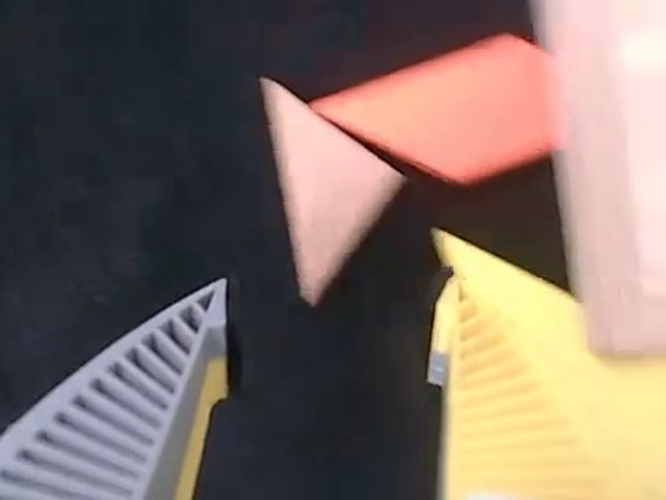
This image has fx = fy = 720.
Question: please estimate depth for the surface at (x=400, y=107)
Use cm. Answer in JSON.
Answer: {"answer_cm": 15.9}

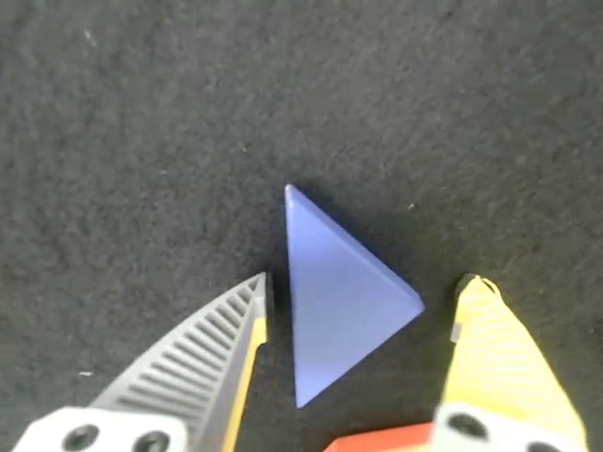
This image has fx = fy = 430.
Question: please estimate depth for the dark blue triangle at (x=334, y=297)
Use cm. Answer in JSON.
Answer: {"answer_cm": 11.1}

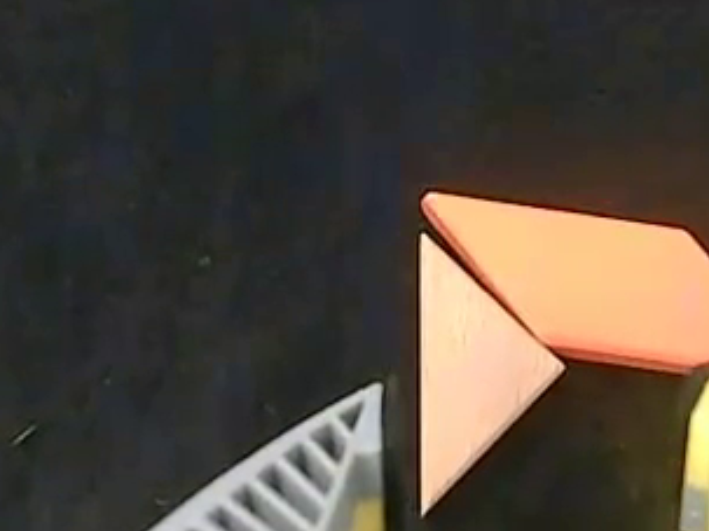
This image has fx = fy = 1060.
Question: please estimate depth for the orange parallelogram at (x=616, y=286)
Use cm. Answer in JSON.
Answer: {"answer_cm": 18.5}

